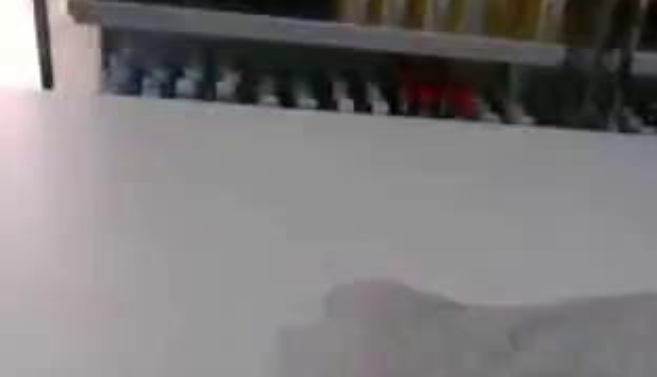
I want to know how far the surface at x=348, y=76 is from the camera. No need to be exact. 153 centimeters
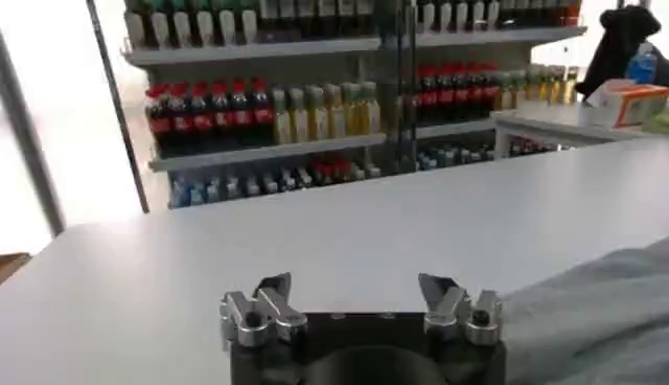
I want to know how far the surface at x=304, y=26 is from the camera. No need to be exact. 126 centimeters
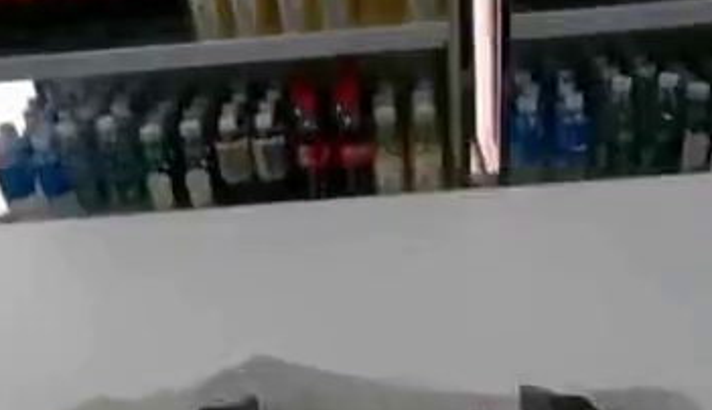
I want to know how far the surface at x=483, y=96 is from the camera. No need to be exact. 107 centimeters
